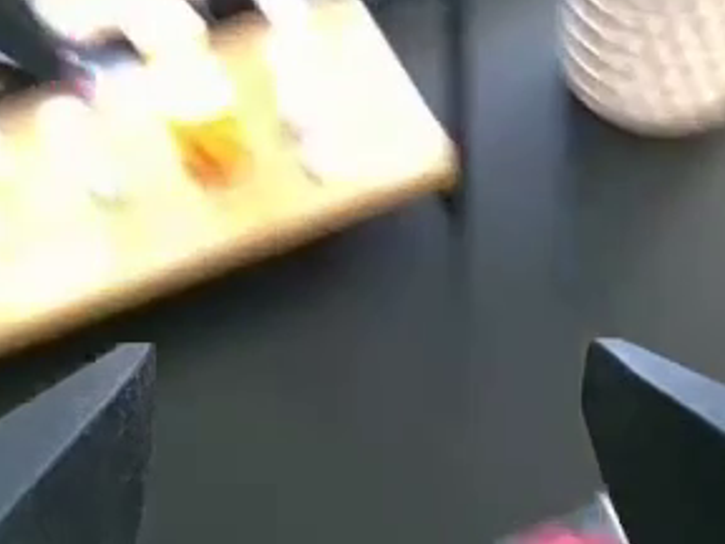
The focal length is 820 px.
(1) The point at 414,21 is how far from the camera? A rough figure will do.
Solution: By my estimate, the point at 414,21 is 66 cm from the camera.
(2) Okay, the point at 11,502 versus the point at 169,283: which one's closer to the camera?
Solution: Comparing the point at 11,502 and the point at 169,283, the smaller distance from the camera belongs to the point at 11,502.
(3) Camera-wise, the point at 381,343 or the point at 477,69, which is closer?
Solution: Comparing the point at 381,343 and the point at 477,69, the smaller distance from the camera belongs to the point at 381,343.
(4) Estimate depth: the point at 215,353. A rough figure will do.
Solution: The distance from the camera to the point at 215,353 is 50 cm.
(5) Does the point at 89,429 lie beyond 10 cm of the camera?
Solution: no
(6) Using depth, how far is the point at 477,69 from the point at 89,429? A rough figure will do.
Solution: Going straight from the point at 477,69 to the point at 89,429 covers 58 cm.
(7) What's the spatial distance between the point at 11,502 and the point at 381,343? A rough figure will do.
Solution: The distance from the point at 11,502 to the point at 381,343 is 43 cm.
